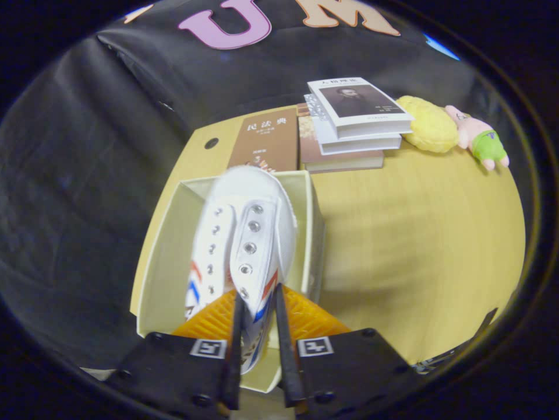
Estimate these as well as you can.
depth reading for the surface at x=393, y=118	26.8 centimeters
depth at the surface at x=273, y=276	12.9 centimeters
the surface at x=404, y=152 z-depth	35.2 centimeters
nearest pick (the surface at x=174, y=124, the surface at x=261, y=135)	the surface at x=261, y=135
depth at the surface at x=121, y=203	51.4 centimeters
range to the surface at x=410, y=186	31.9 centimeters
